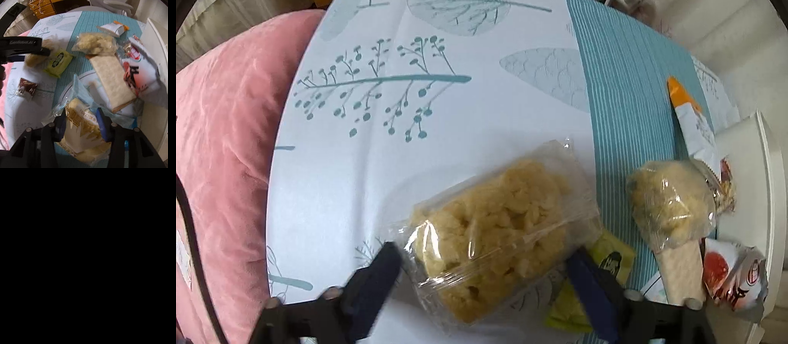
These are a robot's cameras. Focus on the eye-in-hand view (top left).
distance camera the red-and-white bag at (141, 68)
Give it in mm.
75
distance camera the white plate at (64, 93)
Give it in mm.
162
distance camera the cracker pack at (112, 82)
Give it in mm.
144
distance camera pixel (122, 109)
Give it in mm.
143
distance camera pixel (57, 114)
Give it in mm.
152
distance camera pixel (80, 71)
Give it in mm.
169
